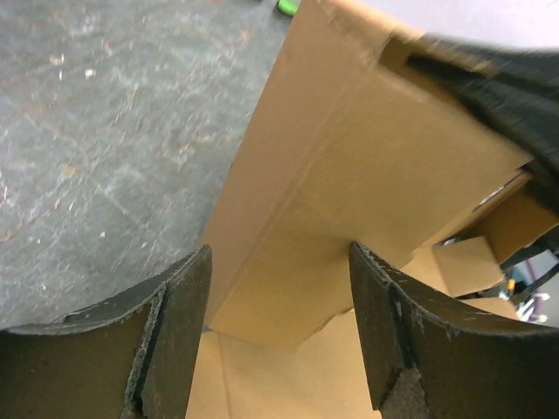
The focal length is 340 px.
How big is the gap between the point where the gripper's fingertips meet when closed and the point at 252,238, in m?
0.014

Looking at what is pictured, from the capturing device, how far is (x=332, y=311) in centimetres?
18.4

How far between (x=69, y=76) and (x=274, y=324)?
0.836 ft

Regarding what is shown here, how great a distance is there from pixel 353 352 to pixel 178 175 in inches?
7.62

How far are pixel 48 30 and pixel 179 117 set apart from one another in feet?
0.421

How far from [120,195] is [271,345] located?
145 millimetres

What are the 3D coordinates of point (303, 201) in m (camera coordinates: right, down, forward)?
(0.007, -0.004, 0.131)

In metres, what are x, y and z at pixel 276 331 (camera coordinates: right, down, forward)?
(-0.005, 0.069, 0.195)

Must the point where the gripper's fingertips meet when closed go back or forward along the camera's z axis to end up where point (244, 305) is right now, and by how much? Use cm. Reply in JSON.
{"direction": "forward", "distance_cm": 2.6}

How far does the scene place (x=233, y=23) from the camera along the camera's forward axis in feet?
1.494

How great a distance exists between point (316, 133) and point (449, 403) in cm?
8.4

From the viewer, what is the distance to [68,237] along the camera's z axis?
0.681ft

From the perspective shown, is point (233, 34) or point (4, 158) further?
point (233, 34)

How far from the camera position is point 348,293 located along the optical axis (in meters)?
0.173

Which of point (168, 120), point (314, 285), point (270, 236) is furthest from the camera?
point (168, 120)

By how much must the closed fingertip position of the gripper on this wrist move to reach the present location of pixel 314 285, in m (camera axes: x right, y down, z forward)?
(0.016, 0.018, 0.018)

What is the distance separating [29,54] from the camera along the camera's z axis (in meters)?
0.266

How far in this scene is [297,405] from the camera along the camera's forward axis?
218 millimetres

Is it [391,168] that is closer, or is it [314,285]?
[391,168]

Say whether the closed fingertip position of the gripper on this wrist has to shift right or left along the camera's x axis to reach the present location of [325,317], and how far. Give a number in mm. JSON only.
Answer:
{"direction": "right", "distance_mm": 24}

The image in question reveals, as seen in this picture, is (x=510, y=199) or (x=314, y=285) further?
(x=510, y=199)

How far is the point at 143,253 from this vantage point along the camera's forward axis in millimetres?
225

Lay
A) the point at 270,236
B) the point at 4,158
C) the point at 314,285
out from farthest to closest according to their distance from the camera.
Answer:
the point at 4,158 → the point at 314,285 → the point at 270,236

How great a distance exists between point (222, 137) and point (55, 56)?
14.9 cm

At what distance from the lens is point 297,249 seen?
14.9 cm

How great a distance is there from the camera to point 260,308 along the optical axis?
0.178 m

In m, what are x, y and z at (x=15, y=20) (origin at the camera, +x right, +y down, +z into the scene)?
(-0.219, -0.155, 0.277)
